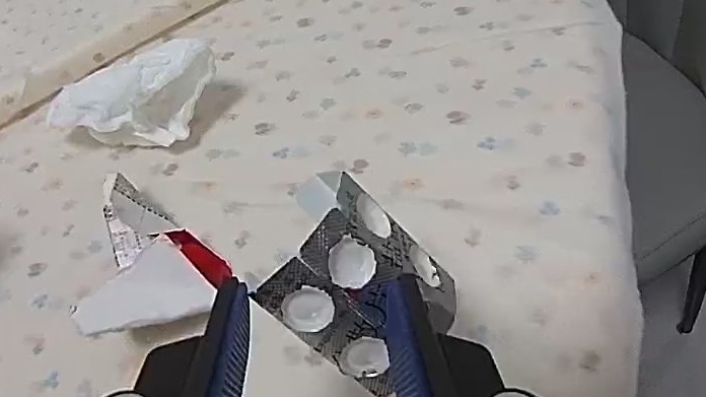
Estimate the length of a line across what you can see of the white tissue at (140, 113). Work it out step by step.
True size ≈ 4.4 cm
Edges: (119, 62), (154, 145)
Size in the image = sqrt((154 - 119)^2 + (145 - 62)^2) = 90 px
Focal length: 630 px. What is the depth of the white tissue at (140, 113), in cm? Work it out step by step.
Depth = focal length * true size / size in the image = 630 * 4.4 / 90 = 30.8 cm
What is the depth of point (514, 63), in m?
0.28
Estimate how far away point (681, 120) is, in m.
0.60
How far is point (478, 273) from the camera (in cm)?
20.7
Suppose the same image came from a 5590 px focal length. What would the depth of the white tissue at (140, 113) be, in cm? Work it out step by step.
Depth = focal length * true size / size in the image = 5590 * 4.4 / 90 = 273.3 cm
